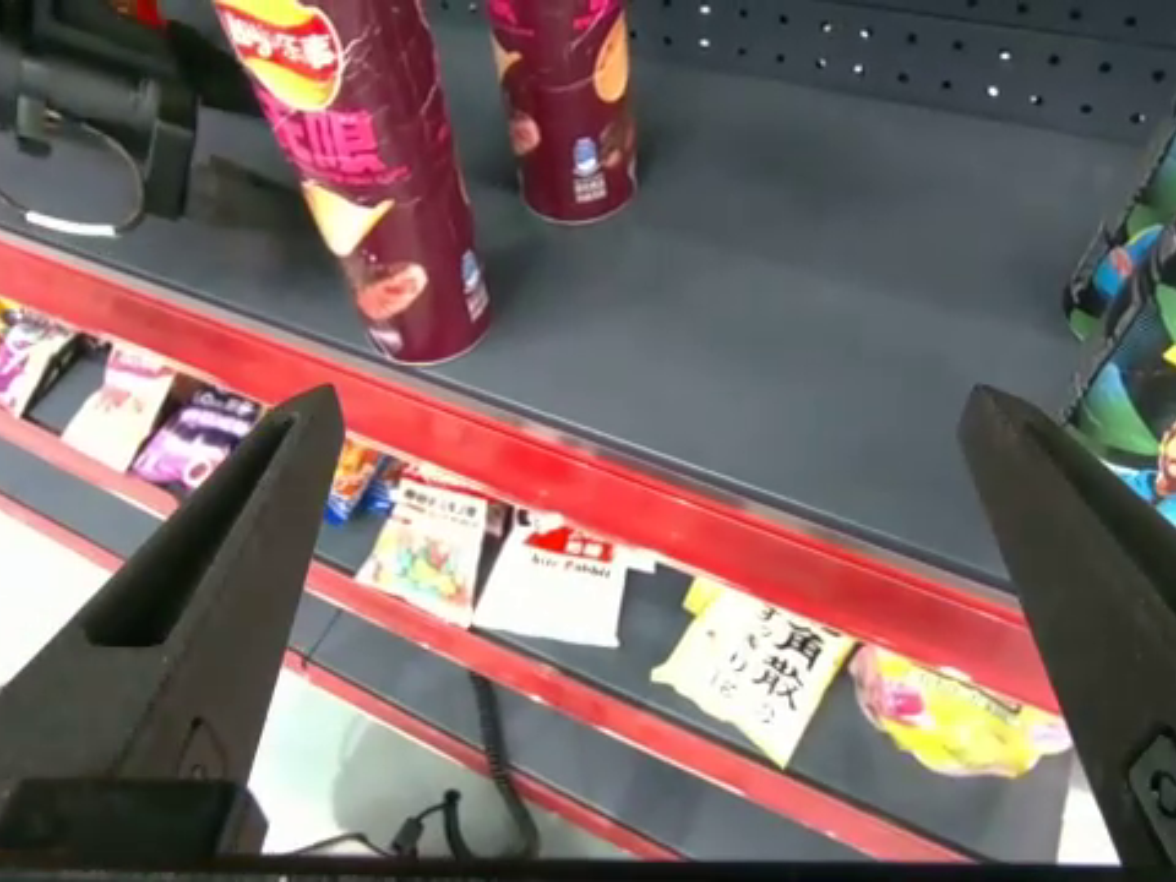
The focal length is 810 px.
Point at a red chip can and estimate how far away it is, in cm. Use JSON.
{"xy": [334, 52], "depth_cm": 25.8}
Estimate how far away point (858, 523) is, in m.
0.322
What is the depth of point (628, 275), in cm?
41.9
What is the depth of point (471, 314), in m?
0.381
